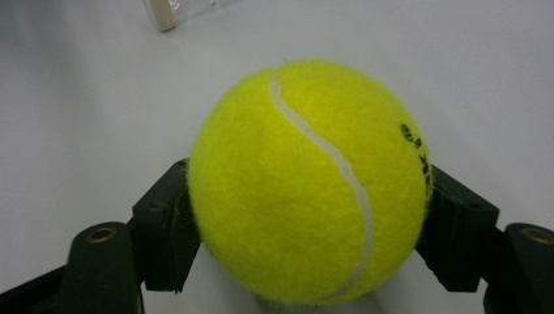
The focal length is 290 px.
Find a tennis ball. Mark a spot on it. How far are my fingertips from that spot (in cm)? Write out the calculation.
Where the fingertips would meet: at (299, 173), depth ≈ 11.2 cm
Tennis ball: at (309, 177), depth ≈ 5.2 cm
Forward = object depth - fingertip depth = 5.2 - 11.2 = -6.0 cm
Right of the fingertips ≈ -0.3 cm
Down from the fingertips ≈ -0.3 cm
Total distance = √(forward² + right² + down²) = √((-6.0)² + (-0.3)² + (-0.3)²) = 6.0 cm
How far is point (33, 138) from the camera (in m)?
0.14
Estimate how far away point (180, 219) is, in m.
0.07
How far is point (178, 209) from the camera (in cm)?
7.1
